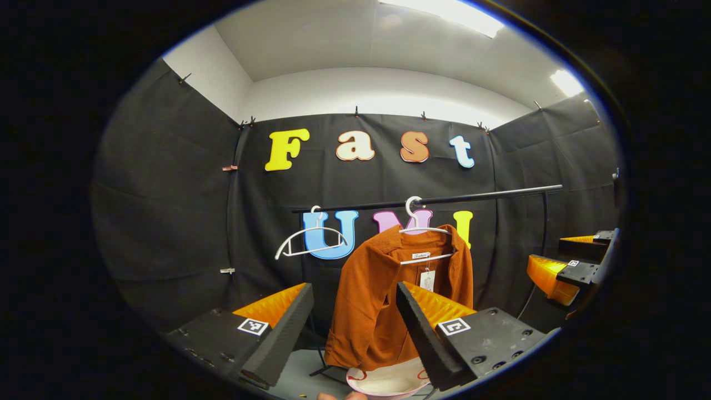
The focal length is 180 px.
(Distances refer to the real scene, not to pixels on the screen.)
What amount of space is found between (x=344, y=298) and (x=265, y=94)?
181.4cm

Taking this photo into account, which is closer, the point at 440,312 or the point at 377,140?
the point at 440,312

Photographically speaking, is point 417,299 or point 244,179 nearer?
point 417,299

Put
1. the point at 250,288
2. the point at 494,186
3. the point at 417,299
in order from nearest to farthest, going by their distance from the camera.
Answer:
the point at 417,299, the point at 250,288, the point at 494,186

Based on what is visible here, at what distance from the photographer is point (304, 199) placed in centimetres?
100.0

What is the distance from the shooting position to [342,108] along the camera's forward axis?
1.161 m

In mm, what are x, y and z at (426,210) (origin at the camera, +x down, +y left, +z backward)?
(43, -417, -977)

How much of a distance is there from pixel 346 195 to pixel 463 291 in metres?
0.809

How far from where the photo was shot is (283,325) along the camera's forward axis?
74 millimetres

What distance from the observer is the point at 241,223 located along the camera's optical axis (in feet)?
3.061

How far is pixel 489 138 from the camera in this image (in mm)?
1056

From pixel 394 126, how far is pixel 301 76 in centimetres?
110.6

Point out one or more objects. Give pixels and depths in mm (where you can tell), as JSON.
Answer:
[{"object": "rust-orange corduroy jacket", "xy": [383, 300], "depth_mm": 396}, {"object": "black rail", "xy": [490, 195]}, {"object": "empty white hanger", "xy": [310, 242]}, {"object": "pale laundry hamper", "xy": [383, 381]}]

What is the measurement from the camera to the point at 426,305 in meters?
0.099

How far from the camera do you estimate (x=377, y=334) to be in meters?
0.415

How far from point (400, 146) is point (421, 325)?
3.785 feet

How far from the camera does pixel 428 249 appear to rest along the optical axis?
468 millimetres

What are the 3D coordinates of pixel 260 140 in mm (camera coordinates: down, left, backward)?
(-497, 648, -1026)
